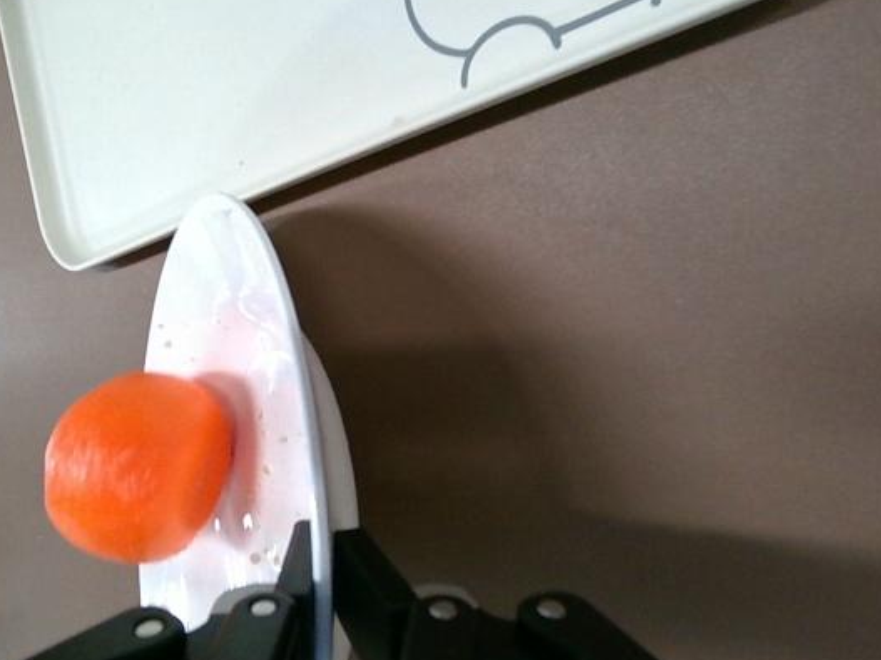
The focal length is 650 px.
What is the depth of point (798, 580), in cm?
15.8
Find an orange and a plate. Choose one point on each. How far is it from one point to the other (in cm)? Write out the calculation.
Orange: pixel (141, 448), depth ≈ 19.5 cm
Plate: pixel (226, 333), depth ≈ 20.6 cm
Gap in the image plane ≈ 4.2 cm
Depth gap = 20.6 - 19.5 = 1.1 cm
Straight-line distance = √(gap in the image plane² + depth gap²) = √(4.2² + 1.1²) = 4.3 cm
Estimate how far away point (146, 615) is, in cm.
11.3
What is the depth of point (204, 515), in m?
0.206
